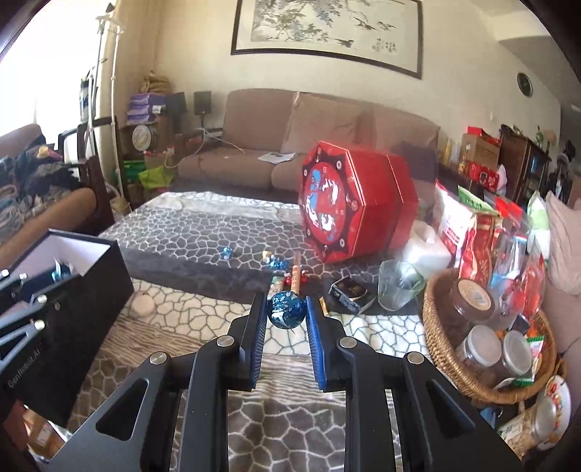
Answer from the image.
how far is it the point at (356, 65) to the point at (404, 154)
Give it in m.

About 0.89 metres

how far is it the point at (219, 274) to the point at (196, 180)
Give it in m.

About 0.99 metres

how far is it the point at (446, 94) to the point at (353, 78)
Give it in m.

About 0.93 metres

The point at (353, 78) closer than the point at (219, 274)? Write 1 for yes and 0 for no.

0

